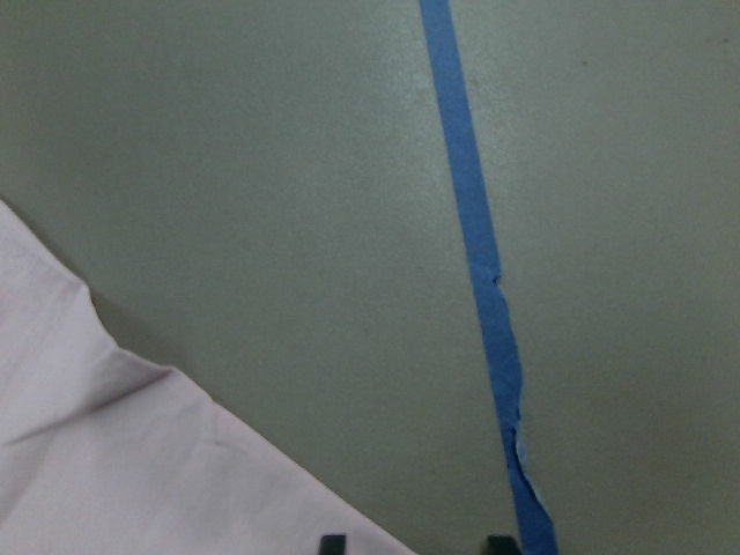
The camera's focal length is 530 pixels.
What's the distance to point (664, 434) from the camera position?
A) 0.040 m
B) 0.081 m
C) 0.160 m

C

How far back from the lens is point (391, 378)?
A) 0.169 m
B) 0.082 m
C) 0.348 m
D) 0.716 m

A

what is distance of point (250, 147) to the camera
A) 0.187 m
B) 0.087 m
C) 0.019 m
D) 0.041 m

A

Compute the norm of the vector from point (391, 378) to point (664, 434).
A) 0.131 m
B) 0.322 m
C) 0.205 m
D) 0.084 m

D

